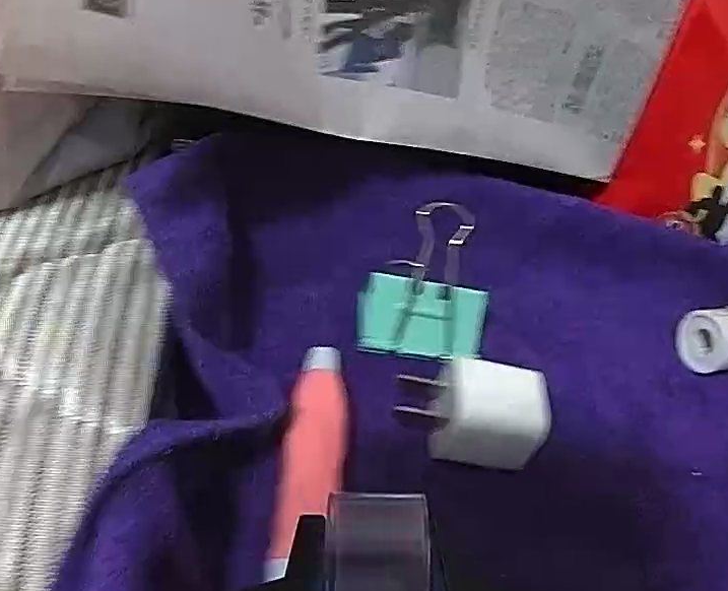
How much larger is the depth of the spot at pixel <606, 240> than that of the spot at pixel <241, 78> in metres?
About 0.096 metres.
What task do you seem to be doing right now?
I seem to be reaching toward small items lying on a purple cloth, perhaps to pick one up.
Depth estimate for the plug seen at <487, 420>, please. (in metres)
About 0.174 metres.
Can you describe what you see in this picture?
A purple cloth holds a teal binder clip, a white plug adapter, a pink object with a pale tip and a white cylindrical item, with printed paper and something red behind them and ribbed pale fabric to the left.
Please report the distance between the lens and the purple towel seen at <639, 515>. (in metres)
About 0.188 metres.
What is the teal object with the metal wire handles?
A binder clip.
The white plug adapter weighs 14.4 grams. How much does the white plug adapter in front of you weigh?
14.4 grams.
